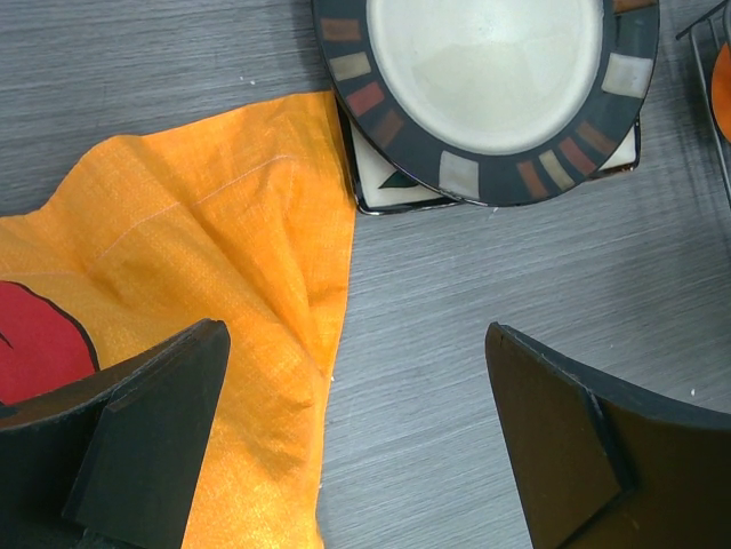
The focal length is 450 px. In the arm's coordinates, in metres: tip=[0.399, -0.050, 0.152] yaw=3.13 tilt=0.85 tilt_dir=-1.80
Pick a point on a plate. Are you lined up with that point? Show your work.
Plate: at (498, 102)
Where the gripper would land if lowered vertically: (309, 297)
Gap right in the image ≈ 0.121 m
Gap up in the image ≈ 0.122 m
Image right, in the arm's axes = (cos(yaw), sin(yaw)) = (cos(3.13), sin(3.13)) = (-1.000, 0.012)
Image up, in the arm's axes = (-sin(yaw), cos(yaw)) = (-0.012, -1.000)
Move = gap right × image right + gap up × image up = 0.121 × (-1.000, 0.012) + 0.122 × (-0.012, -1.000) = (-0.122, -0.121) m
New position = tip + move = (0.399, -0.050) + (-0.122, -0.121) = (0.277, -0.171) m
Length of the move = √((-0.122)² + (-0.121)²) = 0.172 m
Lined up (within 0.02 m)? 0.172 ≥ 0.02, so no
